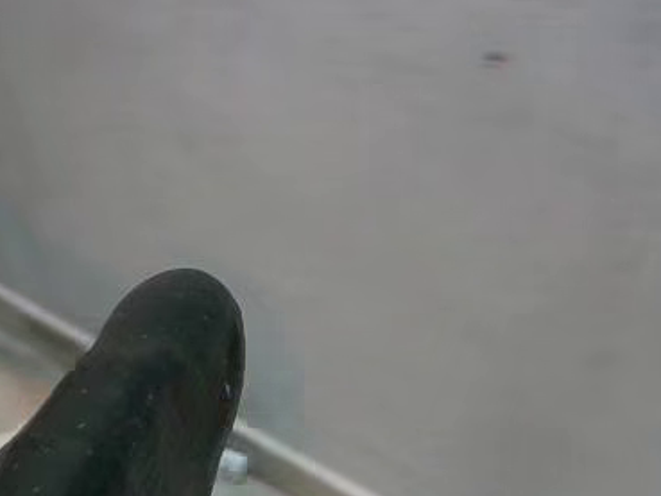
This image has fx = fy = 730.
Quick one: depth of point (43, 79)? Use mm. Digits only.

849

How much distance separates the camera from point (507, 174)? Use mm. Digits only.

569

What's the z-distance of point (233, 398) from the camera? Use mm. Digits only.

101

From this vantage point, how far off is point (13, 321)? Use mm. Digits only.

1085

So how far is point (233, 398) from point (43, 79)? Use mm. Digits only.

830

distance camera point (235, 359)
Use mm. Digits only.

101

